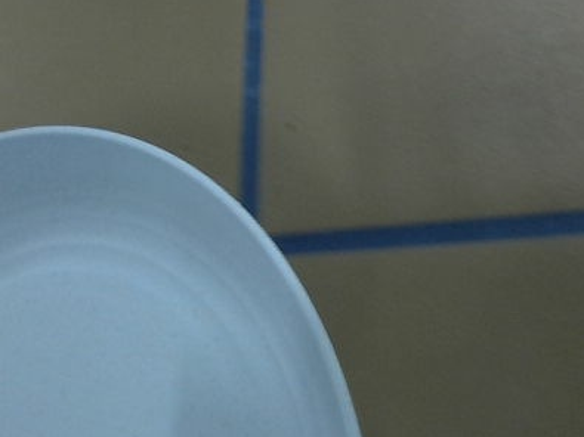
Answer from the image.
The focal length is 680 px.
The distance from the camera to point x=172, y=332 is 8.2in.
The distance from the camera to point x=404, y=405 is 10.7in.
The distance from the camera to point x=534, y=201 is 10.9in.
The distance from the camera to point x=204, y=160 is 13.1in.
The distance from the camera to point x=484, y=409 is 10.3in.
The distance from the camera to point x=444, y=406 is 10.5in.
